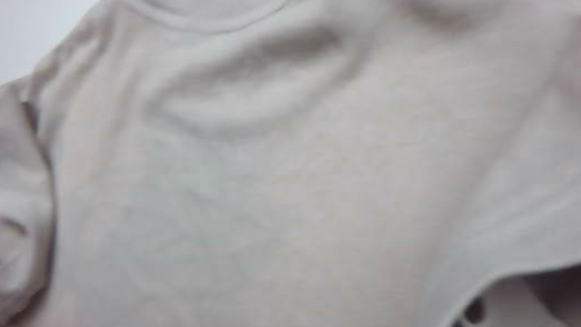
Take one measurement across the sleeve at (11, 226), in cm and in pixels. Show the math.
Physical span ≈ 16.5 cm
Endpoints: (11, 315), (12, 84)
Span in the image = √((12 − 11)² + (315 − 84)²) = 231 px
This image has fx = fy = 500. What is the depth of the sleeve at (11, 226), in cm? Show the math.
Depth = focal length × physical span ÷ span in the image = 500 × 16.5 ÷ 231 = 35.7 cm
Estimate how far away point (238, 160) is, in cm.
23.7
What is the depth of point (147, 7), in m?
0.305
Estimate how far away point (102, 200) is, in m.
0.306
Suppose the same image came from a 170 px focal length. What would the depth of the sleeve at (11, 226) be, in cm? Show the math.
Depth = focal length × physical span ÷ span in the image = 170 × 16.5 ÷ 231 = 12.1 cm
